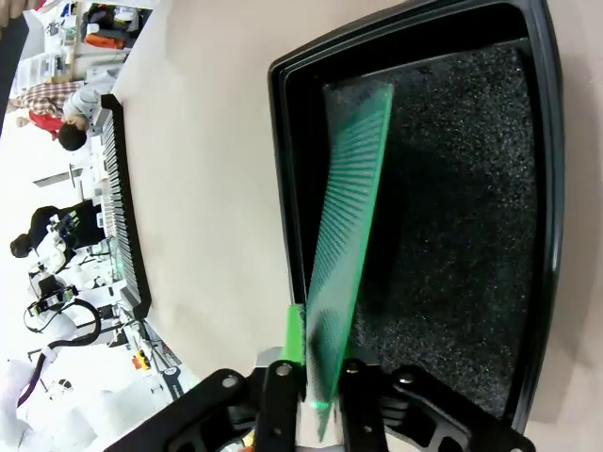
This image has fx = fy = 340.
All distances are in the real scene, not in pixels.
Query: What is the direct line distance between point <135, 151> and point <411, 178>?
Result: 21.9 inches
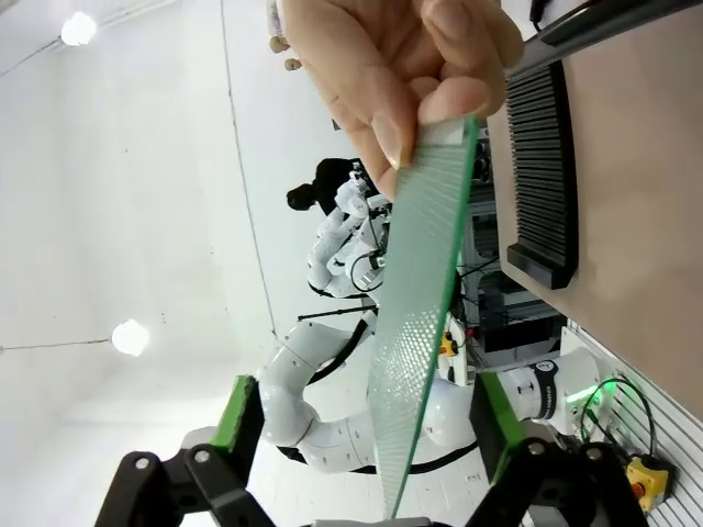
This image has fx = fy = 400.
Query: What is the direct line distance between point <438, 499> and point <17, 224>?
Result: 214.4 inches
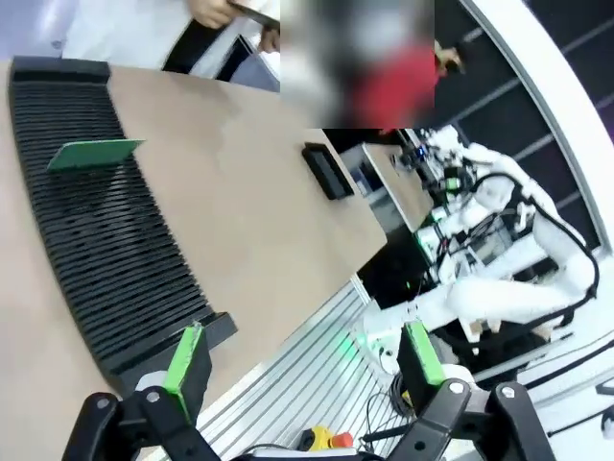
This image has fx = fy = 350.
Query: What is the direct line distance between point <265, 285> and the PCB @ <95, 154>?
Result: 13.8 inches
